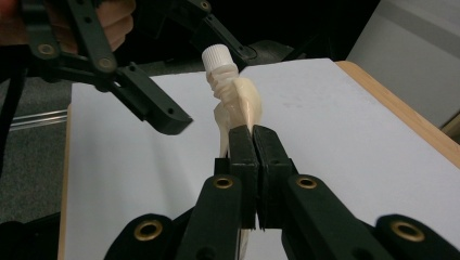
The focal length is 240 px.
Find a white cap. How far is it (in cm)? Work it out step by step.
Location: (216, 56)
Endpoints: (203, 60), (230, 55)
Apparent size = √((230 - 203)² + (60 - 55)²) = 27 px
Real size ≈ 1.5 cm
Depth = focal length × real size / apparent size = 240 × 1.5 / 27 = 13.3 cm
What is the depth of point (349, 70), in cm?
51.8
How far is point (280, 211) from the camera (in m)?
0.07
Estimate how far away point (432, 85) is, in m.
1.19
